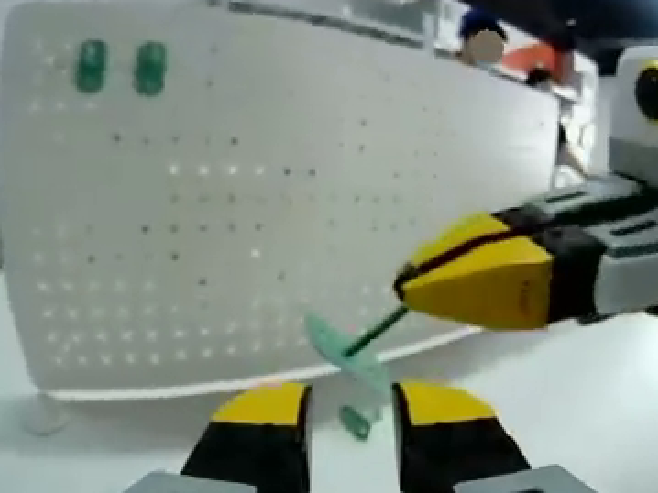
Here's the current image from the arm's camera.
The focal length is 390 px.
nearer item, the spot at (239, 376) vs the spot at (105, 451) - the spot at (105, 451)
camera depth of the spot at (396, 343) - 49 cm
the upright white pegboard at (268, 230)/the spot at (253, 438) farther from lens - the upright white pegboard at (268, 230)
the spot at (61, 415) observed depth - 29 cm
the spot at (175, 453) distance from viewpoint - 29 cm
